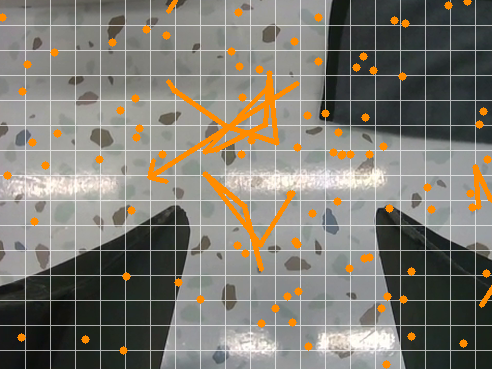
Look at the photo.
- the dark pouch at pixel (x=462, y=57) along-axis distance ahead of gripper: 21 cm
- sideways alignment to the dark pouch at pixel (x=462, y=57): right: 15 cm
